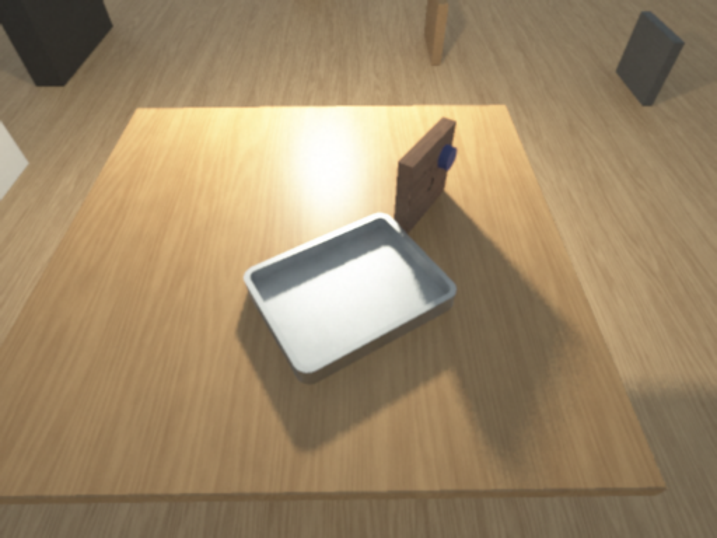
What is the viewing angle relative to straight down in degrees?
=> 41°.
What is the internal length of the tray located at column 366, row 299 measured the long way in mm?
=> 242 millimeters.
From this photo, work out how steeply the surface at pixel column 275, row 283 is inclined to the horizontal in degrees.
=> 0°.
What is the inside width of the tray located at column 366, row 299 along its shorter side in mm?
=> 186 millimeters.
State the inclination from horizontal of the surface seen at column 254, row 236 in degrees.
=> 0°.
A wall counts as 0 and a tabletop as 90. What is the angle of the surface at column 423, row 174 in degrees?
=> 1°.
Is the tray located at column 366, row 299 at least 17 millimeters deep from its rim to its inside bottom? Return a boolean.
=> True
